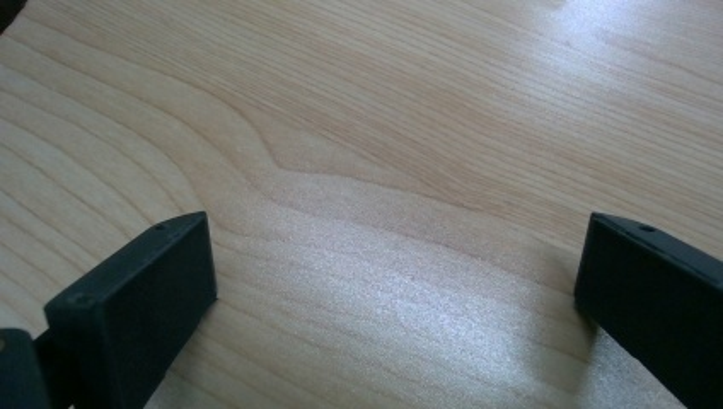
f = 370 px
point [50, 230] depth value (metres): 0.107
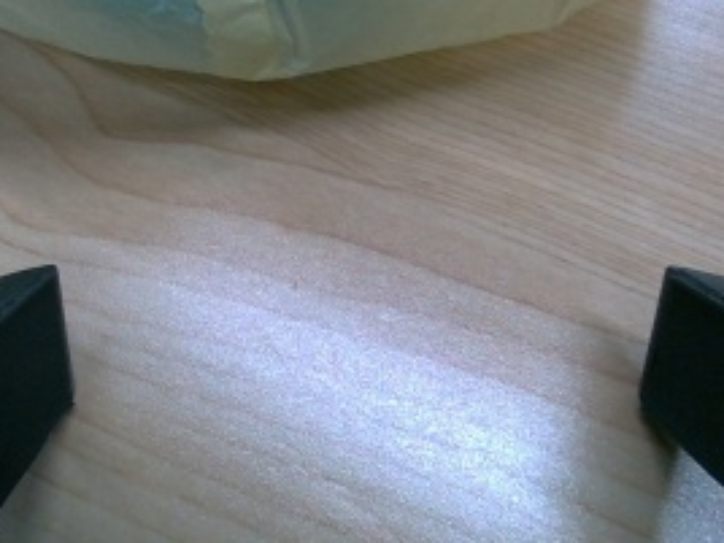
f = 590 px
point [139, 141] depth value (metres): 0.118
